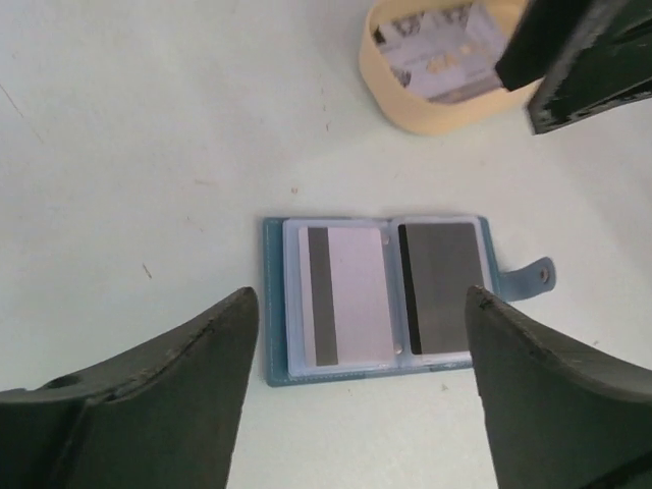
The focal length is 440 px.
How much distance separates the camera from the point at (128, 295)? About 10.6 in.
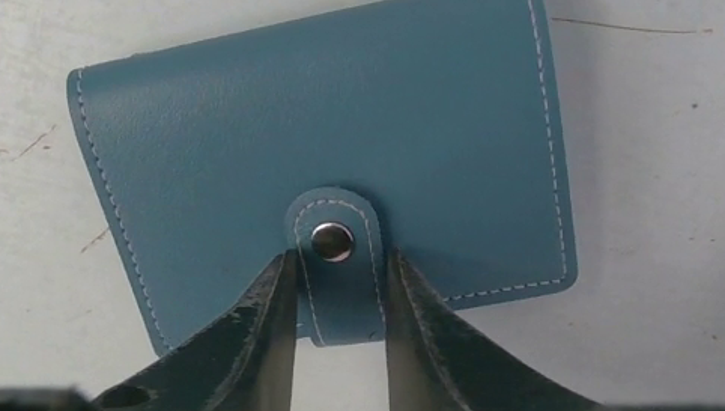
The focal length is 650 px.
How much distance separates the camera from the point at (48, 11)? About 6.0 in.
